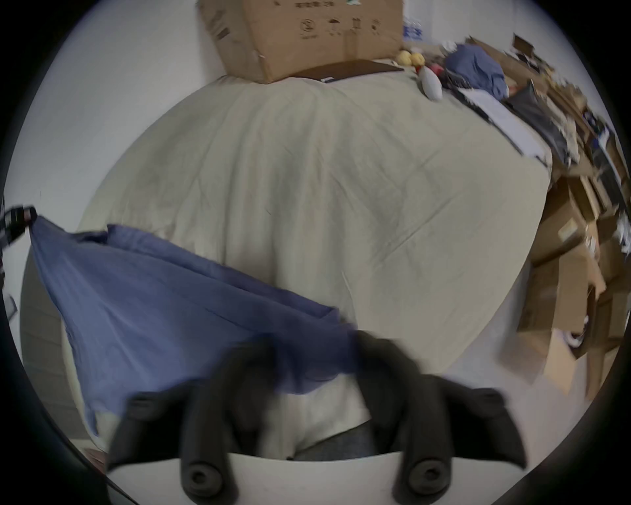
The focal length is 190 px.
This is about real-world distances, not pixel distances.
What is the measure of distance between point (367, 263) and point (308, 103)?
29.5 cm

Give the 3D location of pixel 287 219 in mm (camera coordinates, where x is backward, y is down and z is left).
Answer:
(-175, -32, 27)

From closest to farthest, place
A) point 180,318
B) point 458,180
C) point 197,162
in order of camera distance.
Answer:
point 458,180 → point 180,318 → point 197,162

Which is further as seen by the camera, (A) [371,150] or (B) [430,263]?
(A) [371,150]

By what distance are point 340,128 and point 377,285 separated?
0.206 meters

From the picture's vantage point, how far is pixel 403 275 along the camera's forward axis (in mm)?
146

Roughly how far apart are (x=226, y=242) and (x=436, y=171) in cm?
24.6

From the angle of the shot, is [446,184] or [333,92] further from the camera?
[333,92]

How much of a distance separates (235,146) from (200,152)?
8.5 centimetres

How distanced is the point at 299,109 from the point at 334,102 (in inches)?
2.35

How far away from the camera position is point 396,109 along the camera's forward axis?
0.222m

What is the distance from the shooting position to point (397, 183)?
17.2cm

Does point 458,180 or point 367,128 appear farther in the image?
point 367,128

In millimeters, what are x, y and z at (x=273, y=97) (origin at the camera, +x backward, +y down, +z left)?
(-294, -324, 87)

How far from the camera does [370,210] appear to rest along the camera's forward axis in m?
0.166

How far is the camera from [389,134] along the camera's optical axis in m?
0.201

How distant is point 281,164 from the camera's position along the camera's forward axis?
0.205 meters

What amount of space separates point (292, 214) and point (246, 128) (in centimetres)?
21.2

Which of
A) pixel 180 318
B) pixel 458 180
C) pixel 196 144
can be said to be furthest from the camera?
pixel 196 144

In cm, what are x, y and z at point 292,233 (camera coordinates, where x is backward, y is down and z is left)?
(-17.0, -1.8, 2.2)

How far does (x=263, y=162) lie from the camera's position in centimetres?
21.2

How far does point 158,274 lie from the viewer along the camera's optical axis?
0.698 feet

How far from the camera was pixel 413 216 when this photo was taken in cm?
15.7
